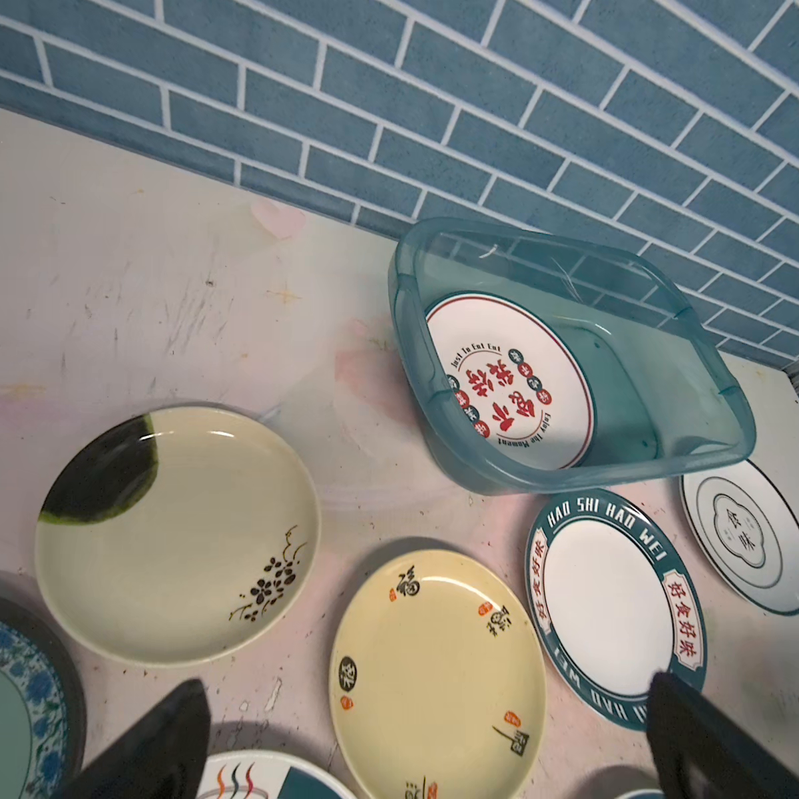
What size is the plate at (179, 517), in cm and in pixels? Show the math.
Actual span ≈ 14.9 cm
Edges: (177, 407), (177, 665)
Span in pixels = 665 − 407 = 258 px
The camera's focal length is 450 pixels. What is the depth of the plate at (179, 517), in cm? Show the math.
Depth = focal length × actual span / span in pixels = 450 × 14.9 / 258 = 26.0 cm
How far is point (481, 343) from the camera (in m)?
0.44
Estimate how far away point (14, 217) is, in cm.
33.8
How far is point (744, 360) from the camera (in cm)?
69.5
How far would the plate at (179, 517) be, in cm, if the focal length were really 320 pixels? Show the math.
Depth = focal length × actual span / span in pixels = 320 × 14.9 / 258 = 18.5 cm
